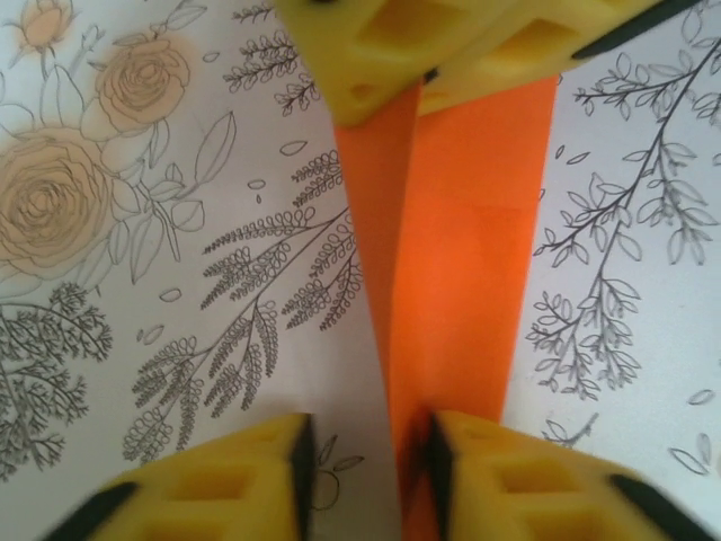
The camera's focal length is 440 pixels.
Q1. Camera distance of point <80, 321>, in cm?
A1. Point <80, 321> sits about 10.9 centimeters away.

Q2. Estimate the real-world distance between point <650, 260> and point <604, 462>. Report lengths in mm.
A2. Approximately 53 millimeters.

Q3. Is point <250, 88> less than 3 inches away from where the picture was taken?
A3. no

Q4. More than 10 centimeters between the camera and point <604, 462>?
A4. no

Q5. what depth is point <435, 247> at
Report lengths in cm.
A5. Depth: 9.8 centimeters.

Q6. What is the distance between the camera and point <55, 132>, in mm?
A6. The depth is 120 millimeters.

